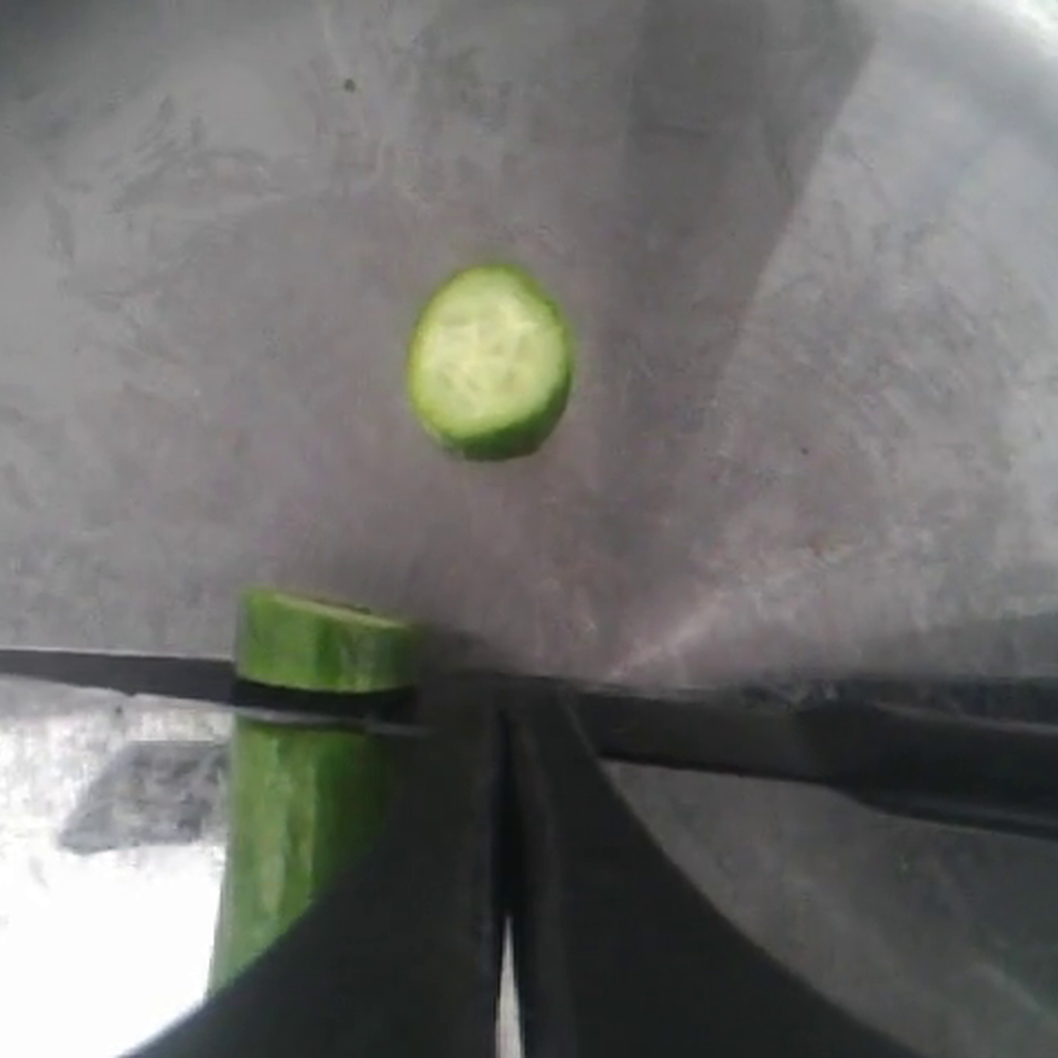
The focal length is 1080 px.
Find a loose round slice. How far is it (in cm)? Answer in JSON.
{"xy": [490, 360], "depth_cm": 13.6}
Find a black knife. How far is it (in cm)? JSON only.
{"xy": [759, 737], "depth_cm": 14.5}
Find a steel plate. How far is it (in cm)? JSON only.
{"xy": [893, 267], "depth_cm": 15.3}
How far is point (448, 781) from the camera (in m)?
0.094
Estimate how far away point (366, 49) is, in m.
0.146
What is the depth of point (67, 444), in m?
0.139
